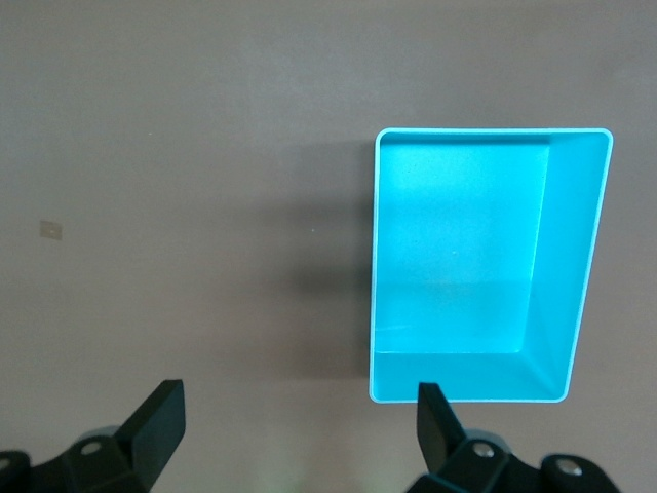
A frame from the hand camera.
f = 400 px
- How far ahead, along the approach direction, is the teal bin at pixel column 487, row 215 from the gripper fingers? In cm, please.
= 36.5
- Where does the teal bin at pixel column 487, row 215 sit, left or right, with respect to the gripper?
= right
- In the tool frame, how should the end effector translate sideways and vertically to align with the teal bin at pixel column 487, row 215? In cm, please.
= right 22.0, then up 6.1
